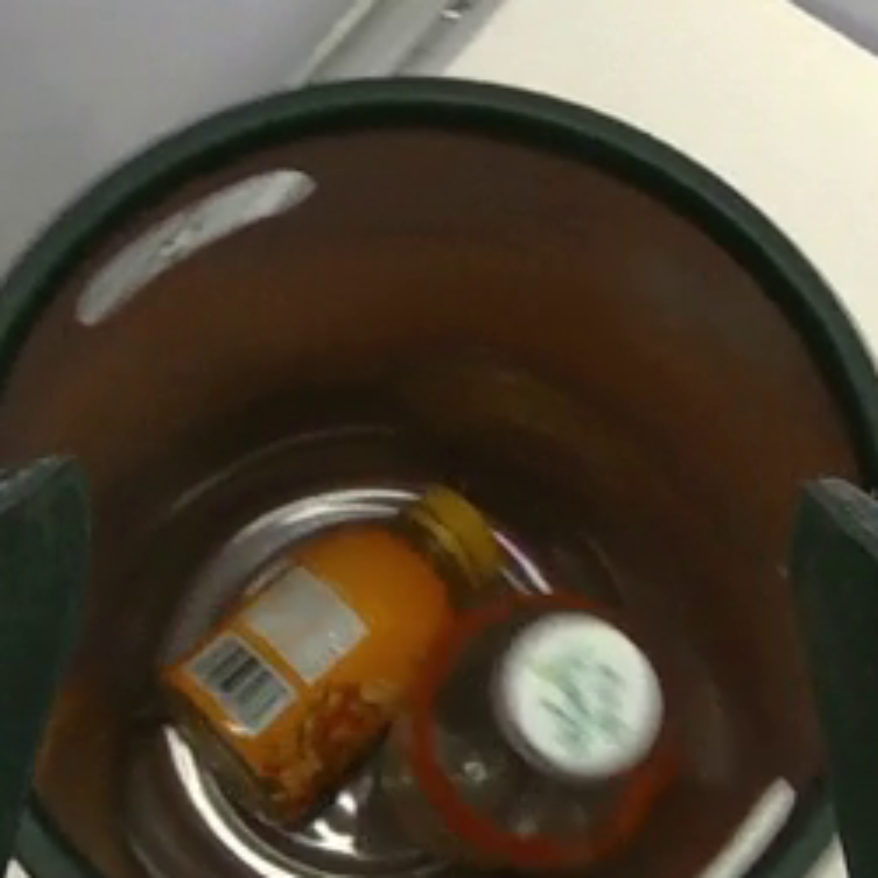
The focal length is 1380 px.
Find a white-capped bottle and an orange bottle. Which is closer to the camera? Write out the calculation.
White-capped bottle: pixel (550, 708), depth ≈ 27.3 cm
Orange bottle: pixel (292, 662), depth ≈ 41.7 cm
Depths: 27.3 < 41.7
Answer: white-capped bottle
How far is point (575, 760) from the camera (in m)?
0.27
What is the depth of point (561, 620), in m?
0.28
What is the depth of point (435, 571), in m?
0.44
